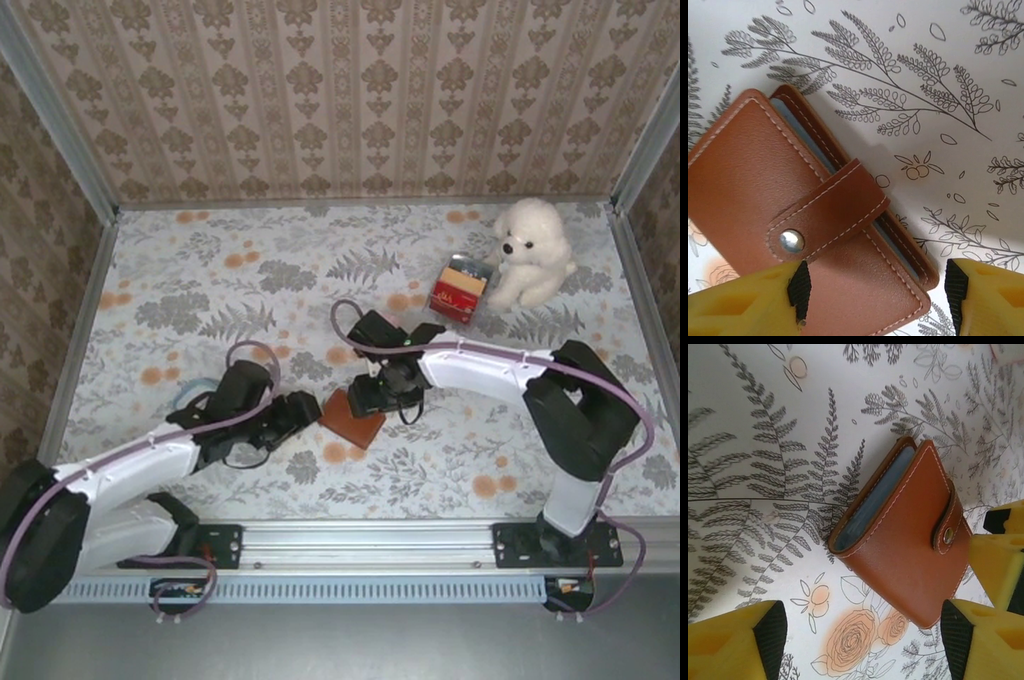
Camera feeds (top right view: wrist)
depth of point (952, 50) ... 9.0 cm
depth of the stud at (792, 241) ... 10.2 cm
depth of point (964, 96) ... 9.3 cm
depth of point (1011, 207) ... 9.8 cm
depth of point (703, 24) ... 11.6 cm
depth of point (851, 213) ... 9.7 cm
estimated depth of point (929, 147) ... 10.2 cm
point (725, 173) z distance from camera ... 10.8 cm
